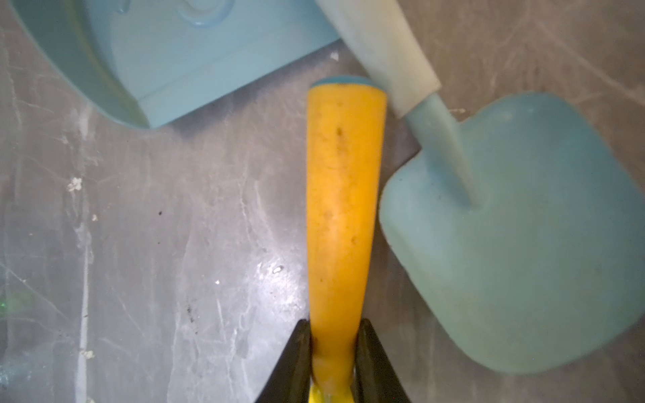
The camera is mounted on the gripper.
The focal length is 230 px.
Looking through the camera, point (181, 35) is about 9.5 centimeters away.
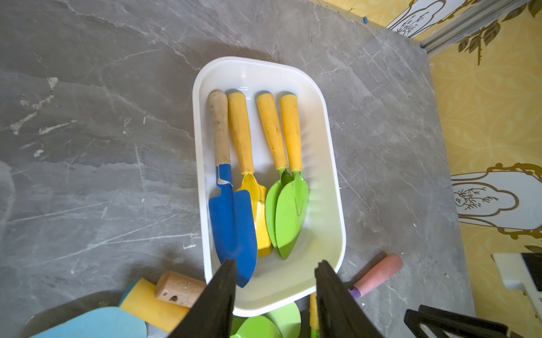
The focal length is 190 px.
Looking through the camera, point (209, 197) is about 22.5 centimeters away.
